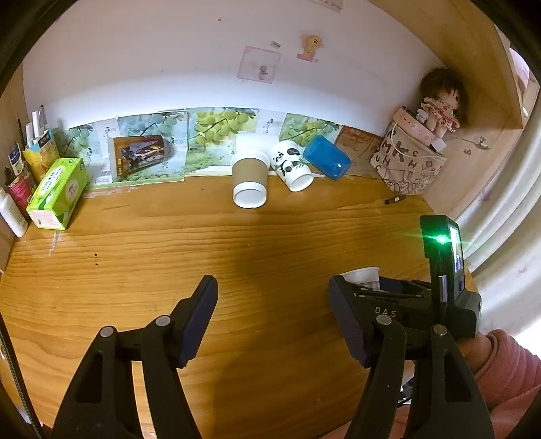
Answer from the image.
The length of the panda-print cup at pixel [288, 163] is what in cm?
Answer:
10.2
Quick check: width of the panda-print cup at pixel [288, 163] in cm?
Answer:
5.6
